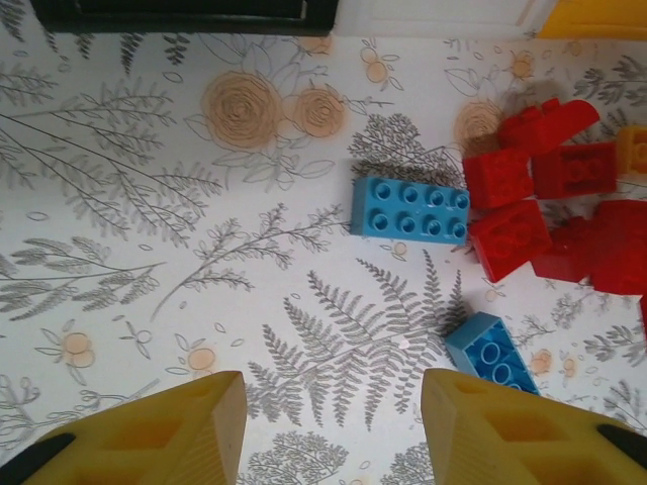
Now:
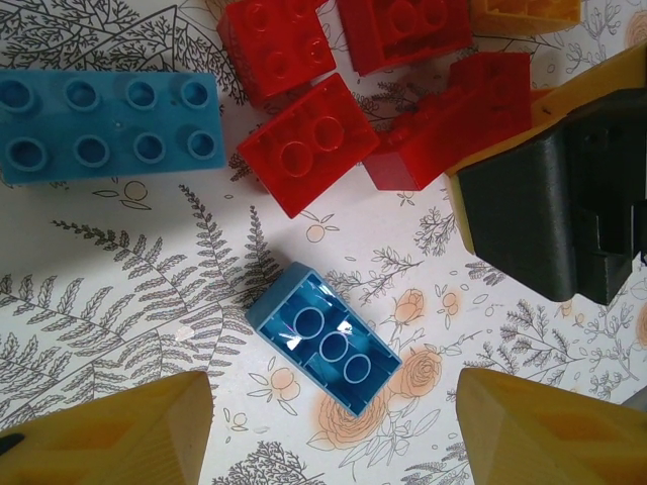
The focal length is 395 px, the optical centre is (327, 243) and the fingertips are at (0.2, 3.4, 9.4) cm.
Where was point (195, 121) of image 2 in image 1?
[458, 217]
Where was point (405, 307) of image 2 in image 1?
[538, 362]
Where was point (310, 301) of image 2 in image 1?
[494, 339]
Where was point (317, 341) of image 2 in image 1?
[493, 367]
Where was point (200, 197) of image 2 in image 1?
[432, 259]
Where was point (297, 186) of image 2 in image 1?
[500, 264]
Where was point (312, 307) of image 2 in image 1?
[494, 343]
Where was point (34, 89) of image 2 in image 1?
[392, 190]
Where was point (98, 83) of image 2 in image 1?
[419, 190]
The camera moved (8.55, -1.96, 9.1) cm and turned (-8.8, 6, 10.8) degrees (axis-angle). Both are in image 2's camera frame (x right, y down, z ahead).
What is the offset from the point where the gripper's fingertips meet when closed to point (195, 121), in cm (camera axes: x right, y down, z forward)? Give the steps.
In image 1: (458, 217)
Lens distortion: small
With the camera's turn undone = (458, 217) rotated by (8.8, -6, -10.8) degrees = (404, 136)
Shift in x = 404 - 195 = 209 px
Pixels from centre = 404 - 327 = 77 px
Depth = (focal length * move right - pixels from centre * move ahead) / shift = (395 * 8.55 - 77 * 9.1) / 209 = (3377.25 - 700.7) / 209 = 2676.55 / 209 = 12.8 cm
Right of the camera = (x - centre x) * depth / focal length = (195 - 327) * 12.8 / 395 = -4.3 cm
Down from the camera = (y - centre y) * depth / focal length = (121 - 243) * 12.8 / 395 = -4.0 cm
Offset = (right, down, depth) - fingertips = (-4.3, -4.0, 12.8) - (0.2, 3.4, 9.4) = (-4.5, -7.4, 3.4) cm
Would the fingertips close on that exact spot? no
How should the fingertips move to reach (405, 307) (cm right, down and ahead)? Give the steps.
In image 1: (538, 362)
Lens distortion: small
With the camera's turn undone = (538, 362) rotated by (8.8, -6, -10.8) degrees = (495, 260)
Shift in x = 495 - 405 = 90 px
Pixels from centre = 495 - 327 = 168 px
Depth = (focal length * move right - pixels from centre * move ahead) / shift = (395 * 8.55 - 168 * 9.1) / 90 = (3377.25 - 1528.8) / 90 = 1848.45 / 90 = 20.5 cm
Right of the camera = (x - centre x) * depth / focal length = (405 - 327) * 20.5 / 395 = 4.0 cm
Down from the camera = (y - centre y) * depth / focal length = (307 - 243) * 20.5 / 395 = 3.3 cm
Offset = (right, down, depth) - fingertips = (4.0, 3.3, 20.5) - (0.2, 3.4, 9.4) = (3.8, -0.1, 11.1) cm
Would the fingertips close on that exact spot? no
